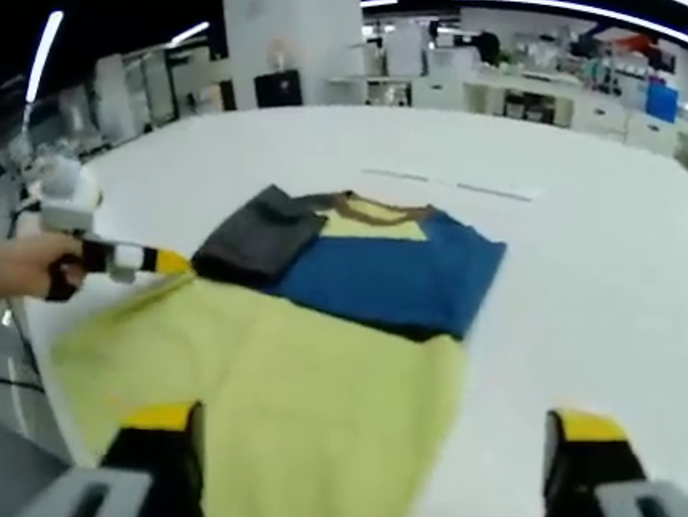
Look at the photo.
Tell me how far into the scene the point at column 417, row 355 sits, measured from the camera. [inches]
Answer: 9.4 in
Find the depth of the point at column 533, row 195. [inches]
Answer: 17.4 in
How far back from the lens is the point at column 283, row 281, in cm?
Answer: 32.6 cm
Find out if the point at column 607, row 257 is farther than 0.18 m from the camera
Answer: Yes
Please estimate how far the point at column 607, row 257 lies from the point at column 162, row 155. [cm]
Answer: 117.0 cm
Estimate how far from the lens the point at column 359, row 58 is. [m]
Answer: 2.506 m
